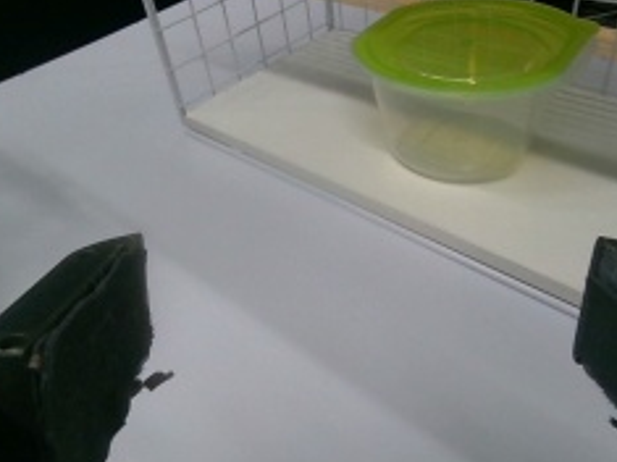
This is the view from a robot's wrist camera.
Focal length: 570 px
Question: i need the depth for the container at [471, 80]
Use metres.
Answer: Approximately 0.248m.

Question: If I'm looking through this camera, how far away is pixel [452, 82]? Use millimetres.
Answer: 248mm from the camera.

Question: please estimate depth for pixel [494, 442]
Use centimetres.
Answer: It's 20.2cm away.

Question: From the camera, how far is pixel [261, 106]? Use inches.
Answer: It's about 14.9in away.

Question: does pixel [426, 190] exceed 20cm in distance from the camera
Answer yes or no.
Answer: yes

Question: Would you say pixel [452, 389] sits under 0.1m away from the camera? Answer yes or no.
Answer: no

